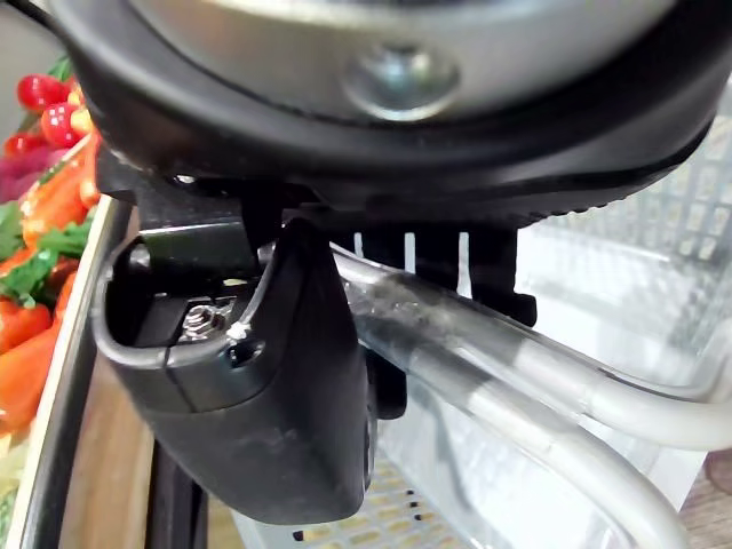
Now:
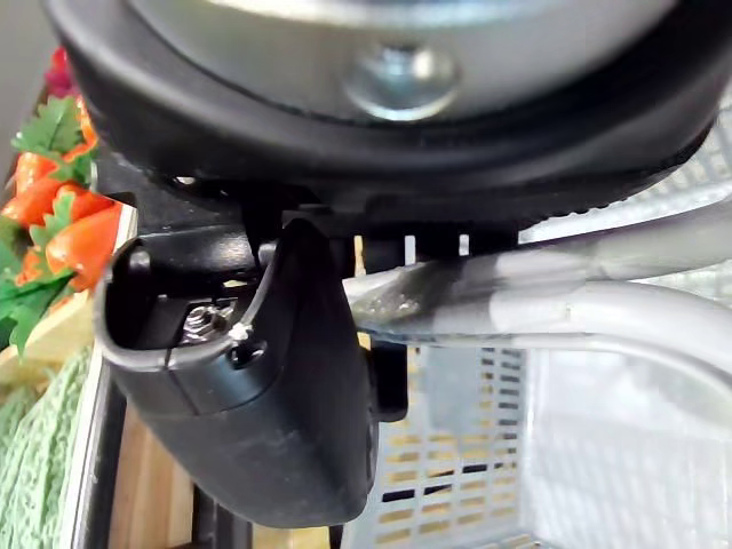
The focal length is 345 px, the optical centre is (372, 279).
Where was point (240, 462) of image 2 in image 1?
on the gripper
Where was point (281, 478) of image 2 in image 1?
on the gripper
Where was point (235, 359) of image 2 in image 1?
on the gripper
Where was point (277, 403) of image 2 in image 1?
on the gripper
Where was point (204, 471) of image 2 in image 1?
on the gripper
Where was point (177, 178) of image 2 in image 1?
on the gripper
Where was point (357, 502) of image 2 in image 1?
on the gripper
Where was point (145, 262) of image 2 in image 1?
on the gripper
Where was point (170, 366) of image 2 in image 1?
on the gripper
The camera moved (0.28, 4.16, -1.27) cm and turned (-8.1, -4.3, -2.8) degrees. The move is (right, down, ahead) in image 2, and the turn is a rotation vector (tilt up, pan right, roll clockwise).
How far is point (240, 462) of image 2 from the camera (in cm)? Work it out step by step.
In image 1: it moves with the camera, so can't triangulate
Depth ≈ 6.1 cm
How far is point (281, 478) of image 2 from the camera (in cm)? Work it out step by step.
In image 1: it moves with the camera, so can't triangulate
Depth ≈ 6.5 cm
